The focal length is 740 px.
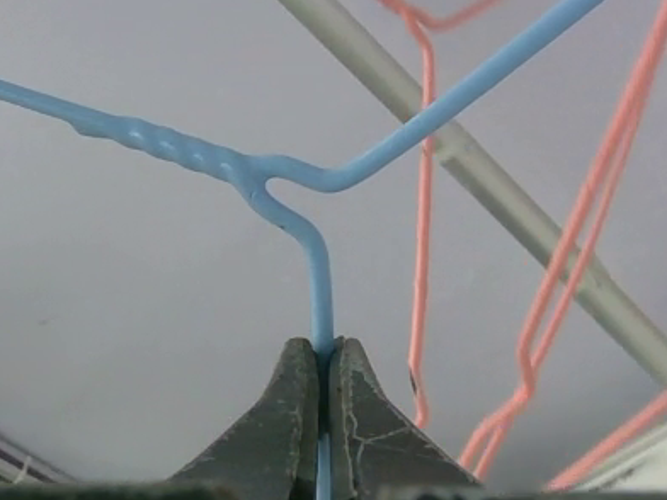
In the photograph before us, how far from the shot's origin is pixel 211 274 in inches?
24.28

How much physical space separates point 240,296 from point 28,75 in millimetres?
238

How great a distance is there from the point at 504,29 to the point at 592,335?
28.5 cm

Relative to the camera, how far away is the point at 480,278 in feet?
1.998

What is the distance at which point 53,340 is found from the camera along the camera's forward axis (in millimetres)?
667

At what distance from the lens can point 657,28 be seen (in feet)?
1.640

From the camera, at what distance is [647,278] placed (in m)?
0.607

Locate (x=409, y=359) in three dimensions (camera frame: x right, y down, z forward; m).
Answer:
(0.067, 0.097, 0.645)

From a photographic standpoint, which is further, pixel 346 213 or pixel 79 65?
pixel 346 213

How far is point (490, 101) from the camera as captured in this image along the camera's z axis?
0.528m

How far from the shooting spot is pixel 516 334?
640mm

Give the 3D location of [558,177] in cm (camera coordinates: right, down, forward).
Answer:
(17.1, -5.5, 56.0)

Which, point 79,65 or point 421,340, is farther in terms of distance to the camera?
point 421,340

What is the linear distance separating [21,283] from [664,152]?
0.533m

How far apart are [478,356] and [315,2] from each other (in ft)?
1.302

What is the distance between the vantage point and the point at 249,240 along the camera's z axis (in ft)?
1.958

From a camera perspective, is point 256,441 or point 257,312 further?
point 257,312

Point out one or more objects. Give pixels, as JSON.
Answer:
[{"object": "light blue hanger", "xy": [177, 150]}]
